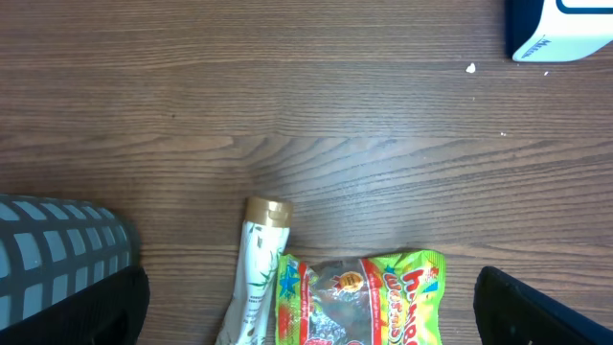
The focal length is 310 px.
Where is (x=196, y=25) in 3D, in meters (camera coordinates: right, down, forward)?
(-0.131, -0.174, 0.363)

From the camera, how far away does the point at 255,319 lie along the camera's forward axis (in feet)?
0.975

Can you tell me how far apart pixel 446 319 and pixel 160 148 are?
0.377 metres

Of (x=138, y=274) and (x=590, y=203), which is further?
(x=590, y=203)

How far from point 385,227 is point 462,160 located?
118mm

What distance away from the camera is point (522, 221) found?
0.353 m

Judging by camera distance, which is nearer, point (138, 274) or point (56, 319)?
point (56, 319)

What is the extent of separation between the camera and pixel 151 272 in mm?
344

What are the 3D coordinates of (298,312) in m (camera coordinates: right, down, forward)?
(-0.010, 0.142, 0.316)

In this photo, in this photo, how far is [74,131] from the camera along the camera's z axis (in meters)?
0.354

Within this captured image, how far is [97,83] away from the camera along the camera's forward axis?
1.173ft

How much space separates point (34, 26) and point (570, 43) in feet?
1.969

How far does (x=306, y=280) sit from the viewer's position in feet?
1.013

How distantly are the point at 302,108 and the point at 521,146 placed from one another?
0.848 feet

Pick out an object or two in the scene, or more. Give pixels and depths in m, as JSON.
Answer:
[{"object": "Haribo bag", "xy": [364, 297], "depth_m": 0.304}, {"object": "white tube", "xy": [257, 268], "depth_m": 0.296}]

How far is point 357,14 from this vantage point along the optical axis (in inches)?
14.41

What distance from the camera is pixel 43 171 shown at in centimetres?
35.0
